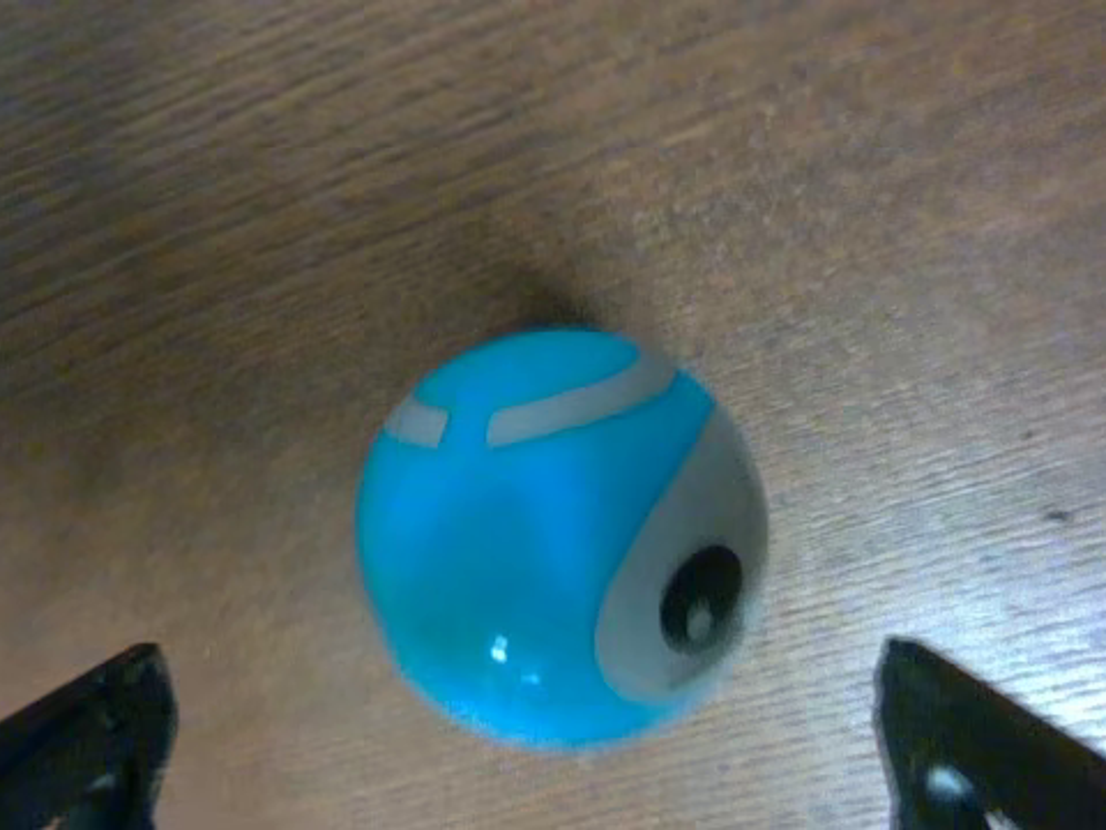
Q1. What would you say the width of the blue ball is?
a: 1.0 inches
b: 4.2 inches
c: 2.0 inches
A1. c

